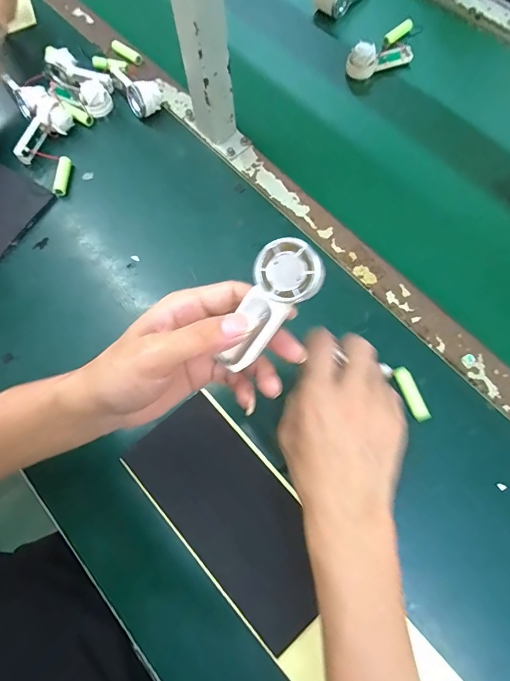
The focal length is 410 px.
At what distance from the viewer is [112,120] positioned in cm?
58.1

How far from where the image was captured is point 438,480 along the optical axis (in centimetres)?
39.5

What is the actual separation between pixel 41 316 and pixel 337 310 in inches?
13.95

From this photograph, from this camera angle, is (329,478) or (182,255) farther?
(182,255)

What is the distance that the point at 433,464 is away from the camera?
399 mm

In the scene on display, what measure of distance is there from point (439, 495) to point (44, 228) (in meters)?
0.55

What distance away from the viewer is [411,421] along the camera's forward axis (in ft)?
1.34

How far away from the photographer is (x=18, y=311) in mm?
500

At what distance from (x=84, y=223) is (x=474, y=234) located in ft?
1.74

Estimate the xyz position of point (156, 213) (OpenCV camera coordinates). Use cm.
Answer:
(-12.5, -16.0, 51.5)

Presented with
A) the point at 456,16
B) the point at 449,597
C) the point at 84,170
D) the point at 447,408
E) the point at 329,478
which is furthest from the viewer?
the point at 456,16

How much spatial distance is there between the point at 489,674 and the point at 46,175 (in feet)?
2.36

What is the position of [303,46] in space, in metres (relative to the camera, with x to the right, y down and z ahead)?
(0.072, -0.435, 0.603)

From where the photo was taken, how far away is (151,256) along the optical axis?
49.3cm

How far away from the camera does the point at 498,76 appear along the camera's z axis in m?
0.58

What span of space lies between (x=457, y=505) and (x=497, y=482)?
4.4cm

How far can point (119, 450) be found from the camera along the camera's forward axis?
418 mm

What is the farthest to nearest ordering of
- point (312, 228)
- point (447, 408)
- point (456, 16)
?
1. point (456, 16)
2. point (312, 228)
3. point (447, 408)

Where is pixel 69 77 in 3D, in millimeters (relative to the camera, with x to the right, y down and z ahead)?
(-262, -372, 576)

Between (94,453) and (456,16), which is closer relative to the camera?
(94,453)

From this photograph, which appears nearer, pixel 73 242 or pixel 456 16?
pixel 73 242

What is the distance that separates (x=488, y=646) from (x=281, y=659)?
0.17m

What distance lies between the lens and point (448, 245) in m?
0.60
